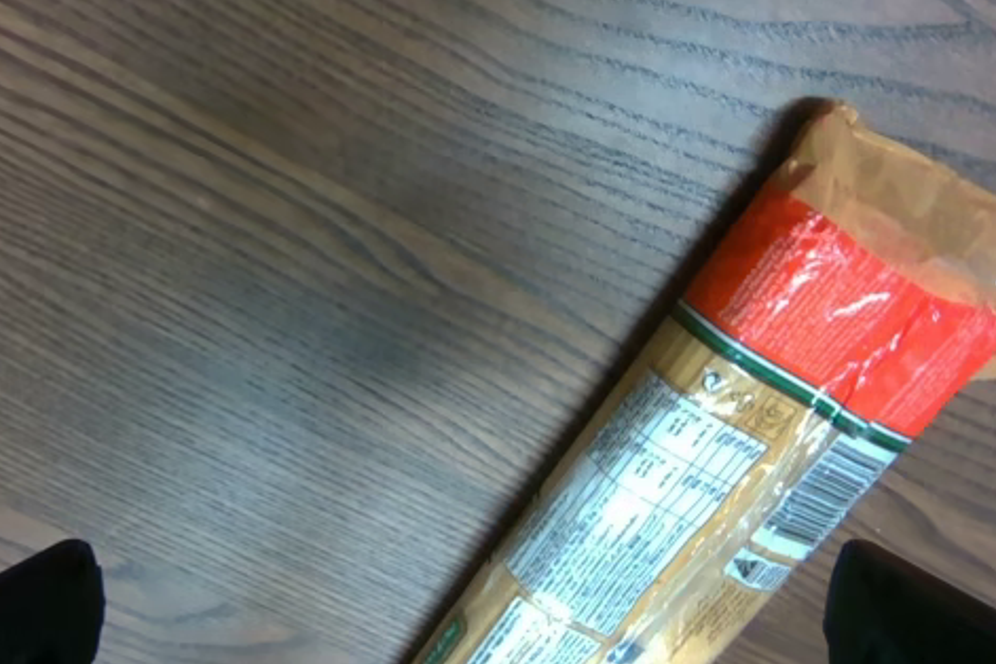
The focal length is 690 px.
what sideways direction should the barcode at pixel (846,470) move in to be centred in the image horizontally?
left
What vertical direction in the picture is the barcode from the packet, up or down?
down
